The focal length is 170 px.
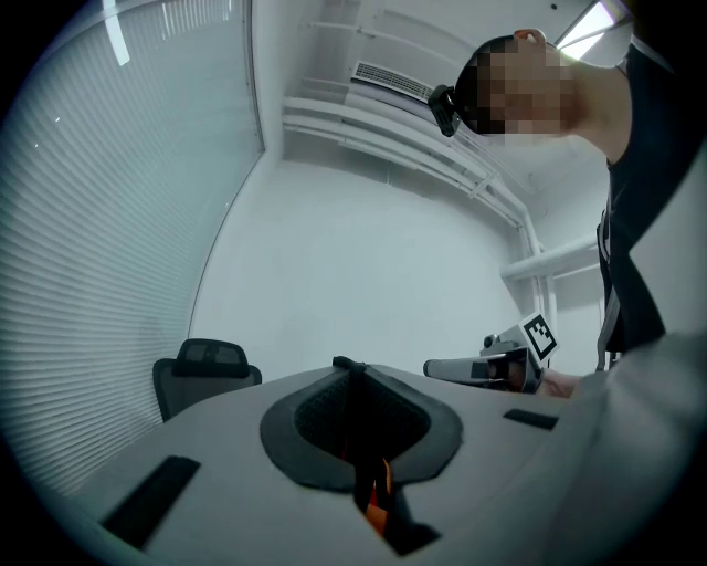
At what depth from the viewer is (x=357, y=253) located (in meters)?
1.28

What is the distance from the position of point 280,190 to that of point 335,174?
55.1 centimetres

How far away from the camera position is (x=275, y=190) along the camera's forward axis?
1251 mm

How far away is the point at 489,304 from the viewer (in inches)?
59.39

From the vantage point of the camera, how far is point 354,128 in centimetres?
111.2

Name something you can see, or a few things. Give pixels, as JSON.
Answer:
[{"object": "bag", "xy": [375, 507]}, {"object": "chair", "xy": [207, 375]}]

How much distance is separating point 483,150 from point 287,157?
6.667 feet

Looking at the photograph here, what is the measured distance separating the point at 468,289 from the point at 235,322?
6.559 feet

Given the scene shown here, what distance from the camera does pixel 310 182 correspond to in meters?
1.35

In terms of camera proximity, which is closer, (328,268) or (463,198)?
(328,268)

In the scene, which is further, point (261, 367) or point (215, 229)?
point (261, 367)

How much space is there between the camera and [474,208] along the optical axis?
6.068ft

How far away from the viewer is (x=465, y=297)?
143.8 cm

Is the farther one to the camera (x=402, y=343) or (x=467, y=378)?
(x=402, y=343)

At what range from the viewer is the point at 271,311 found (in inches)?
40.42

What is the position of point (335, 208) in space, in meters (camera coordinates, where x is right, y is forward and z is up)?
(-0.163, 1.338, 0.621)

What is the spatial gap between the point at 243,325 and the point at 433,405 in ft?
3.93

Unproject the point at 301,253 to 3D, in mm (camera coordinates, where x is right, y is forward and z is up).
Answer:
(-390, 1172, 204)
